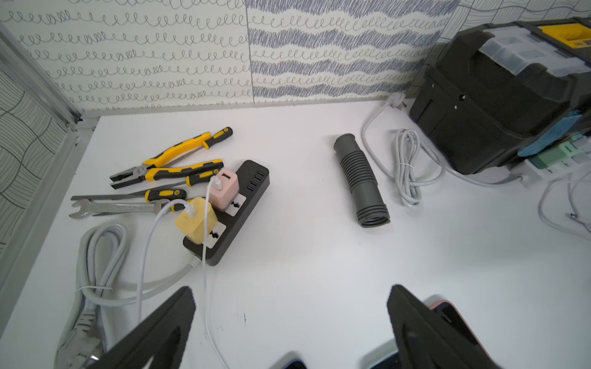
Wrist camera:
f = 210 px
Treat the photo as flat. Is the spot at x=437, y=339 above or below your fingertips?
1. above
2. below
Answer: 2
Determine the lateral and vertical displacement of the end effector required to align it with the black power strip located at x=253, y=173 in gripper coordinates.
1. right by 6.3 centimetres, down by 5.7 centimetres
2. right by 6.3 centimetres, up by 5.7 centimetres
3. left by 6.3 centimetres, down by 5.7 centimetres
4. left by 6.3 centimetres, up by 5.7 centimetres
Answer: 3
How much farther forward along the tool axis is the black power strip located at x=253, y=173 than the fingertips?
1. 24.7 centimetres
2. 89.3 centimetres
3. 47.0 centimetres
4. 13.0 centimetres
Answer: 1
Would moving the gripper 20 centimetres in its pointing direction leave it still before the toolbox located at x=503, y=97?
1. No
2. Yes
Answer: 2
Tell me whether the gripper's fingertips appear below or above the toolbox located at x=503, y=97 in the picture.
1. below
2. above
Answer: 1
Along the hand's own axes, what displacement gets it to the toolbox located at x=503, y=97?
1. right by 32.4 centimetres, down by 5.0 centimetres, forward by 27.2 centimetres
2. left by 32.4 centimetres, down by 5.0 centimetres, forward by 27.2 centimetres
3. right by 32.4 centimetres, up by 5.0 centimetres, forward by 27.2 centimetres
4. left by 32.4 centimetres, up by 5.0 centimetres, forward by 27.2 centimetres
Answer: 3
